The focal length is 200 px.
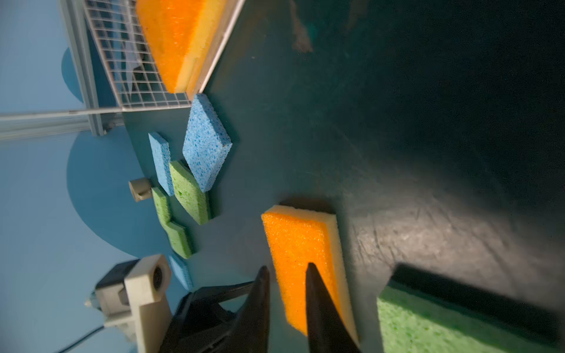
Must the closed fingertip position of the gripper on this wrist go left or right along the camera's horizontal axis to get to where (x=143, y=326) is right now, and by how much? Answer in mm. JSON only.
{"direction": "left", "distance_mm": 120}

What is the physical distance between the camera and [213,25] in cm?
17.7

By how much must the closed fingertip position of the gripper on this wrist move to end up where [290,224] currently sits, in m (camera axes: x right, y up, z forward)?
(0.007, 0.001, 0.071)

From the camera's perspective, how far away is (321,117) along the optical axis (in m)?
0.14

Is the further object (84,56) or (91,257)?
(91,257)

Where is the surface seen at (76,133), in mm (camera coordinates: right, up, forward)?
(-729, 88, 692)

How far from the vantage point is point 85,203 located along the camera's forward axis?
2.153 feet

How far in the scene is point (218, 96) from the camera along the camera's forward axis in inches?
9.19

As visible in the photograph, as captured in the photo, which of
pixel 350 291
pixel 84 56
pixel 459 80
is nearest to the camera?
pixel 459 80

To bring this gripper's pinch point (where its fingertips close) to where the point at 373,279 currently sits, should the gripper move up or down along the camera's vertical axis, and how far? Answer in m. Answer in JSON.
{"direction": "down", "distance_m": 0.030}

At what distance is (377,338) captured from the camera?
0.516ft

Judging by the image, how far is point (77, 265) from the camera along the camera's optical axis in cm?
60.9

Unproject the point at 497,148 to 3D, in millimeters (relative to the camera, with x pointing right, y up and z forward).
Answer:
(92, 5, 85)

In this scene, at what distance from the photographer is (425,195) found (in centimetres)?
10.8

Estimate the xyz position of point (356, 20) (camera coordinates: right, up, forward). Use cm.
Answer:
(4.1, 7.4, 11.1)

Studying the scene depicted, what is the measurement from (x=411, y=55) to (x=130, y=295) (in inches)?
9.98

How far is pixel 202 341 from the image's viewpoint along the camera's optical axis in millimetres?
176

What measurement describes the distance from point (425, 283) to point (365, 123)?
0.10m

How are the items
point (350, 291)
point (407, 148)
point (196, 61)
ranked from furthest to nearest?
point (196, 61) → point (350, 291) → point (407, 148)

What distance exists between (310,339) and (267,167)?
0.488 ft

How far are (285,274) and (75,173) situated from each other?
2.789 ft

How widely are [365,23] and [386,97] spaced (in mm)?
39

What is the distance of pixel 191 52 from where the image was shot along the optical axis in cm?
19.7

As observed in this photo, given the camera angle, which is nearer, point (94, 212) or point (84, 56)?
point (84, 56)

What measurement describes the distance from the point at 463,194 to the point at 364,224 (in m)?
0.06

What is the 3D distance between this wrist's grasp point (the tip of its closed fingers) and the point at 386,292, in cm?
7.8

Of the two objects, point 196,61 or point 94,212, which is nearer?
point 196,61
